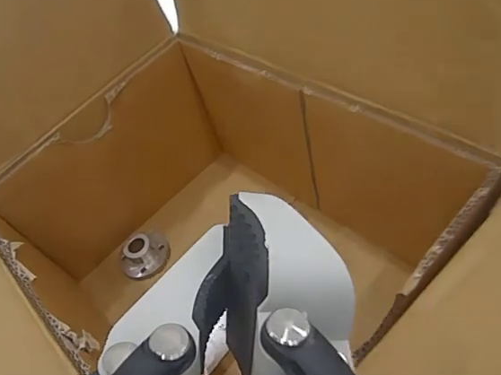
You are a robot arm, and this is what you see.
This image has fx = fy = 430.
How far off is the small metal flange from whoever took this picture? Report lengths in mm.
=> 434 mm
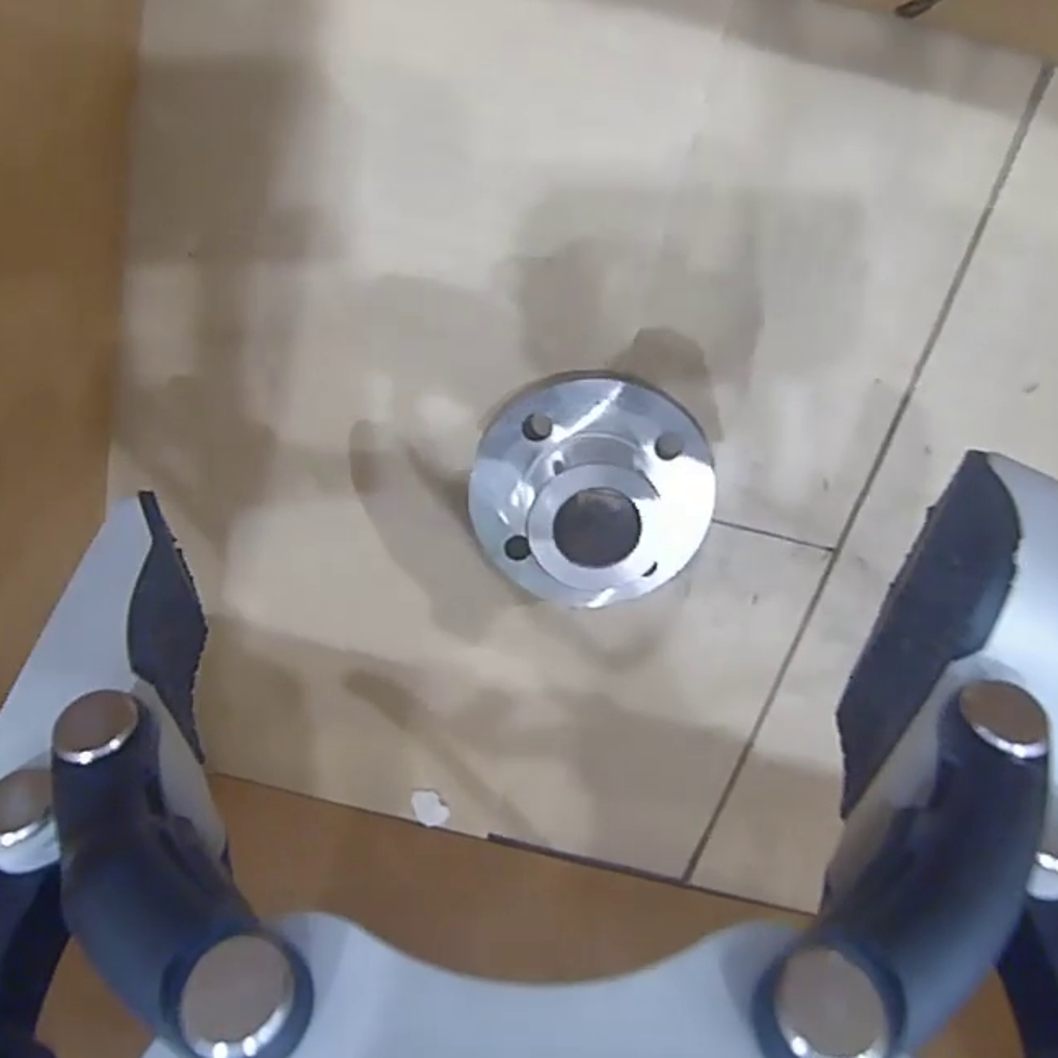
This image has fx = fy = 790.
How far off is the metal flange from whoever took this picture? Report lengths in mm.
=> 179 mm
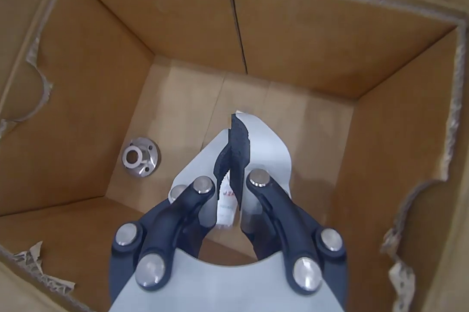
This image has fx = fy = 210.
How far off is the metal flange from whoever took this picture? Report lengths in mm.
=> 271 mm
